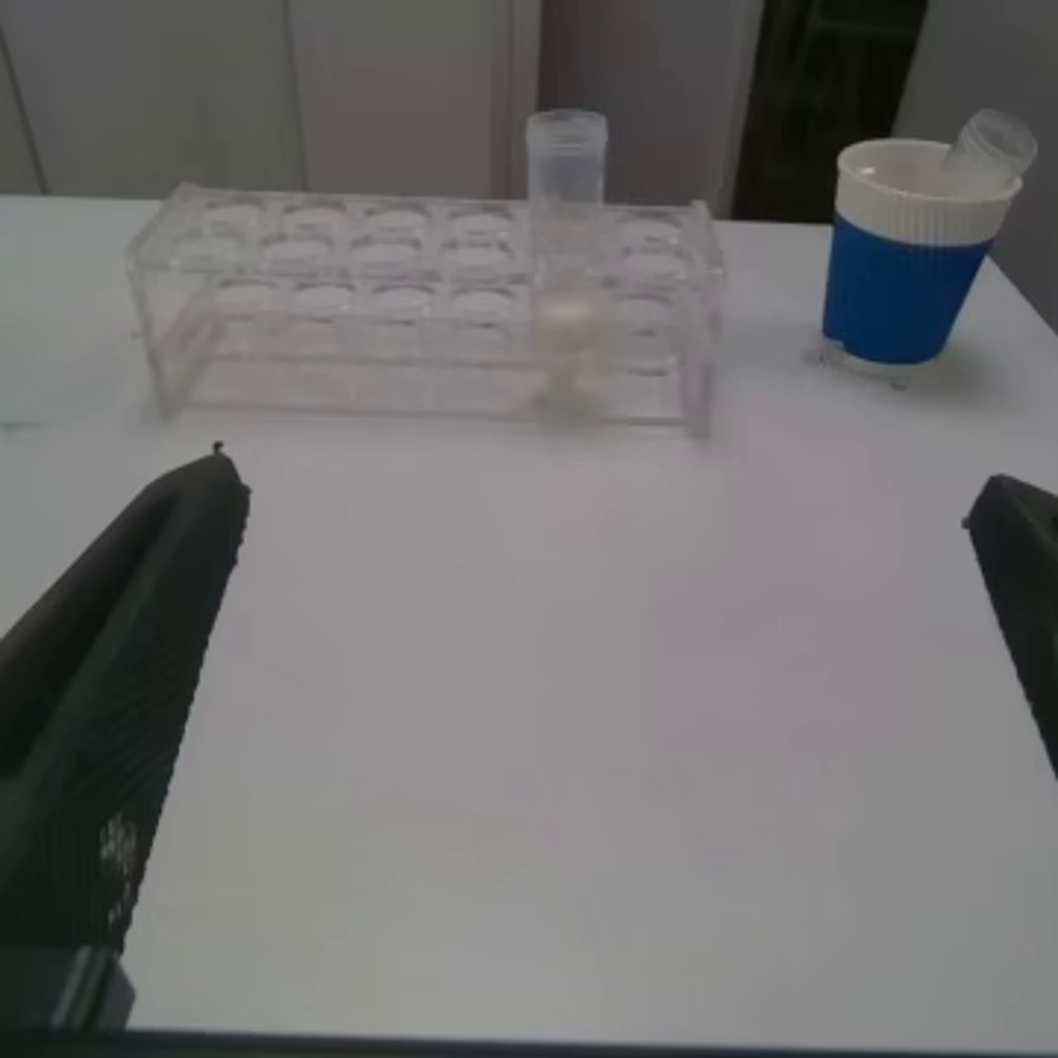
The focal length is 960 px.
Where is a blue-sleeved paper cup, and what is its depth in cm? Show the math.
Location: (918, 230)
Edges: (841, 358), (941, 145)
Size in pixels = sqrt((941 - 841)**2 + (358 - 145)**2) = 235 px
Physical size ~ 10.6 cm
Distance from the camera = focal length * physical size / size in pixels = 960 * 10.6 / 235 = 43.3 cm
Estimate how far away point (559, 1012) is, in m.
0.23
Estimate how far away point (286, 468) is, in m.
0.39
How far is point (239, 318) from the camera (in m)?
0.39
